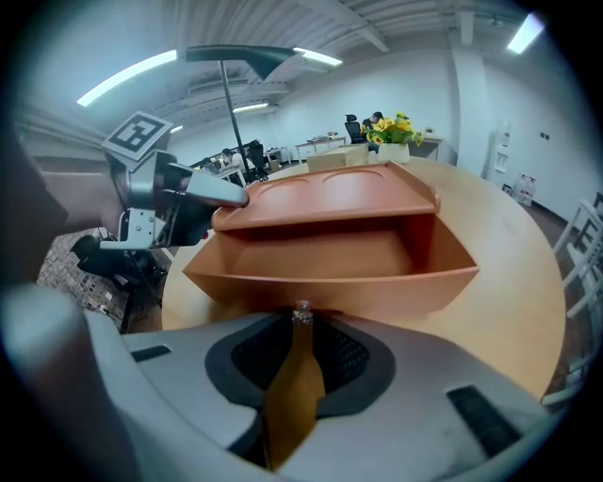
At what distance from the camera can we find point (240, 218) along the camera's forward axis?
0.485 ft

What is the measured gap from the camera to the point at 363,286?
9.0 cm

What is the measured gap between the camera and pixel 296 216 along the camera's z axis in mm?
118

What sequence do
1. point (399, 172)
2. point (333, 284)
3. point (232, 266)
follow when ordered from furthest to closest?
point (232, 266) > point (399, 172) > point (333, 284)

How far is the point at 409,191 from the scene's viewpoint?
0.347 ft

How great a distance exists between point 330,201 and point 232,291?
0.405ft

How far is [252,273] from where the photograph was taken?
0.171 metres

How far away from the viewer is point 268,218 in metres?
0.129

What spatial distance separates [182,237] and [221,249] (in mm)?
61

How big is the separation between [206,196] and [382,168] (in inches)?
8.81

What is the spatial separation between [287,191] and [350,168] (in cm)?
9.7

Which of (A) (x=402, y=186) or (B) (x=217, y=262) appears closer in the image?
(A) (x=402, y=186)

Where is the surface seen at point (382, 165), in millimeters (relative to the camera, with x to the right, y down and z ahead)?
(116, -107, 176)

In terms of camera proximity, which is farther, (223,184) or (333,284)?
(223,184)

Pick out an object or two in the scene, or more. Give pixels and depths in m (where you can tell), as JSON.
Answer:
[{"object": "brown strap", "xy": [294, 396]}, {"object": "lid", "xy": [329, 192], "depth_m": 0.140}]

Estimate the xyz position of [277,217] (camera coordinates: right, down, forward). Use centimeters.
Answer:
(-2.3, -1.9, 12.5)

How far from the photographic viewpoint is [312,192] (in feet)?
0.493

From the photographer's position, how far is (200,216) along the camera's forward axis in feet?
0.549
